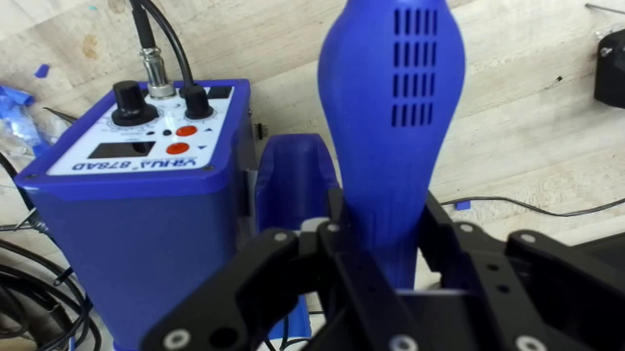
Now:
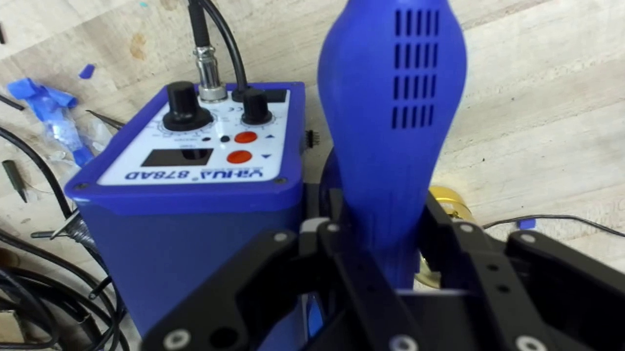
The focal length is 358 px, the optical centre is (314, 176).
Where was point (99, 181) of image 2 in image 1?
[48, 172]
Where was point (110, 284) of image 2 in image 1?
[73, 272]
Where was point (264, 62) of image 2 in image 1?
[211, 61]
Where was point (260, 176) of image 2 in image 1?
[193, 165]
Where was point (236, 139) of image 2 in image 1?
[177, 133]
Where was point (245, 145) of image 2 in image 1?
[184, 137]
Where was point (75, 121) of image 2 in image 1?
[33, 118]
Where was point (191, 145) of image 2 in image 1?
[136, 139]
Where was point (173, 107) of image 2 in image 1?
[120, 104]
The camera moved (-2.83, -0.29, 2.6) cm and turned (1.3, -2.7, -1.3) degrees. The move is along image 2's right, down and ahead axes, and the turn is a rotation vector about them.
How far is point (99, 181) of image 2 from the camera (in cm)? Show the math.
Match in image 1: (48, 172)
Lens distortion: small
Without the rotation = (48, 172) rotated by (-1.3, 2.7, 1.3) degrees = (73, 174)
Shift in x = 73 - 99 = -26 px
Pixels from centre = 73 - 314 = -241 px
Depth = (focal length * move right - pixels from centre * move ahead) / shift = (358 * (-2.83) - (-241) * 2.6) / (-26) = (-1013.14 - (-626.6)) / (-26) = -386.54 / (-26) = 14.9 cm
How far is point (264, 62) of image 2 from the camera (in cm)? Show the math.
Match in image 1: (211, 61)
Lens distortion: small
Without the rotation = (211, 61) rotated by (-1.3, 2.7, 1.3) degrees = (232, 69)
Shift in x = 232 - 264 = -32 px
Pixels from centre = 232 - 314 = -82 px
Depth = (focal length * move right - pixels from centre * move ahead) / shift = (358 * (-2.83) - (-82) * 2.6) / (-32) = (-1013.14 - (-213.2)) / (-32) = -799.94 / (-32) = 25.0 cm
